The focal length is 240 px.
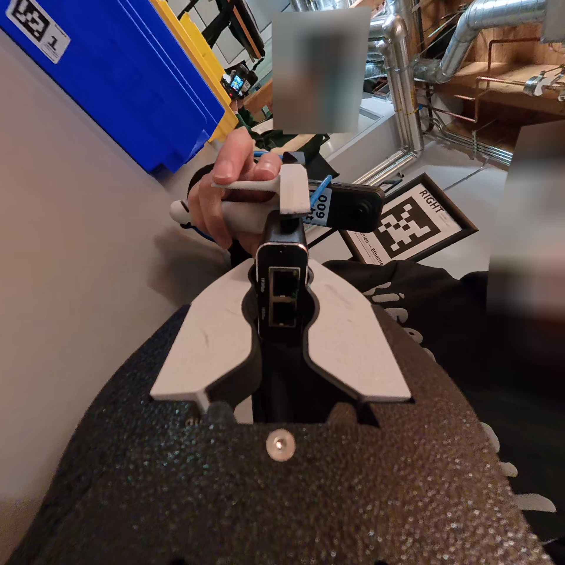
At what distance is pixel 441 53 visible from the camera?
2.926 metres

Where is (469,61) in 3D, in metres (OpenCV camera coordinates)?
(2.428, -2.872, 3.082)

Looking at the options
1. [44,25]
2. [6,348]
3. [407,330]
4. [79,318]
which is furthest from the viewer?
[407,330]

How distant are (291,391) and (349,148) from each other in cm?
430.5

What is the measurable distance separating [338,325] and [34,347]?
0.514ft

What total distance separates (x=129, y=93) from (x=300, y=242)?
11.45 inches

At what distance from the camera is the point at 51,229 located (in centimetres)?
16.3

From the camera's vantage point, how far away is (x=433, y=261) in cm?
271.1

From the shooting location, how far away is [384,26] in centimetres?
262.2

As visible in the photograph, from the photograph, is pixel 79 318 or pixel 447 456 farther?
pixel 79 318

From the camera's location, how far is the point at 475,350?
12.54 inches

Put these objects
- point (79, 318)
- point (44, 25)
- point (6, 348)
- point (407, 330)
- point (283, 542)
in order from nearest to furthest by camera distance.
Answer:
1. point (283, 542)
2. point (6, 348)
3. point (79, 318)
4. point (44, 25)
5. point (407, 330)

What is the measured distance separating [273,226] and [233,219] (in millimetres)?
96

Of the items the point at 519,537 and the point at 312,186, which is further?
the point at 312,186

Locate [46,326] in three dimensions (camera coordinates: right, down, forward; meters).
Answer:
(-0.133, 0.025, 0.133)

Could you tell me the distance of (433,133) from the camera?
3696 mm

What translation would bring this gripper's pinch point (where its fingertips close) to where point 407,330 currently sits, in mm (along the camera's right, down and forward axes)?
(192, 84, 222)

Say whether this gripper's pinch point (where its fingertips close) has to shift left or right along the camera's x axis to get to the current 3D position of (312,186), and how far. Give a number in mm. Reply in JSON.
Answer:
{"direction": "right", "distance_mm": 31}

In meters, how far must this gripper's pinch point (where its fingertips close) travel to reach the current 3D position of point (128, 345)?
0.125

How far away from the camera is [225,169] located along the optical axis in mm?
149

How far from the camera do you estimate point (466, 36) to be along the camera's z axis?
6.899 feet

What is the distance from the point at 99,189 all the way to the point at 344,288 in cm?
24.6

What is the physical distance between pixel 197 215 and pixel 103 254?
3.11 inches

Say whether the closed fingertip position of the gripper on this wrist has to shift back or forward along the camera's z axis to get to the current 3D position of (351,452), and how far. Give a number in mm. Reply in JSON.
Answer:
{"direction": "back", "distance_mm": 95}

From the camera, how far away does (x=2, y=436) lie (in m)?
0.101

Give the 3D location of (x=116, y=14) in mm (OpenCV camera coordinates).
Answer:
(-148, -240, 212)

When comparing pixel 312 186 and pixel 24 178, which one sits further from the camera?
pixel 312 186
